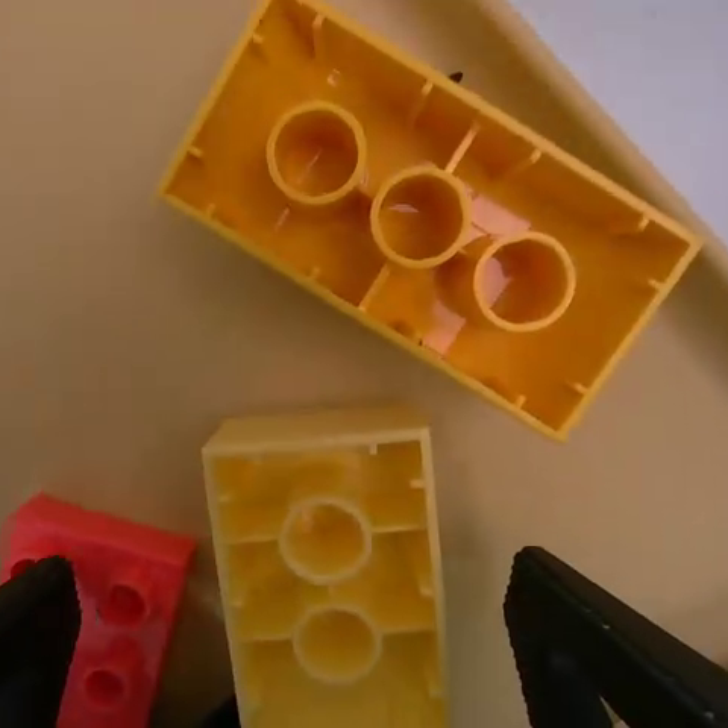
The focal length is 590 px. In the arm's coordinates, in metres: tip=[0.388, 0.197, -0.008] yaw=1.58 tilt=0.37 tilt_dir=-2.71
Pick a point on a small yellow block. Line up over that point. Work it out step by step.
Small yellow block: pixel (326, 569)
Going straight down, the gripper lands at: (293, 584)
Gap right in the picture ≈ 0.007 m
Gap up in the picture ≈ 0.008 m
Picture right, in the arm's axes = (cos(yaw), sin(yaw)) = (cos(1.58), sin(1.58)) = (-0.009, 1.000)
Picture up, in the arm's axes = (-sin(yaw), cos(yaw)) = (-1.000, -0.009)
Move = gap right × picture right + gap up × picture up = 0.007 × (-0.009, 1.000) + 0.008 × (-1.000, -0.009) = (-0.008, 0.007) m
Goal = tip + move = (0.388, 0.197) + (-0.008, 0.007) = (0.380, 0.204) m
Distance to move = √((-0.008)² + 0.007²) = 0.011 m
Lined up already (within 0.02 m)? 0.011 < 0.02, so yes
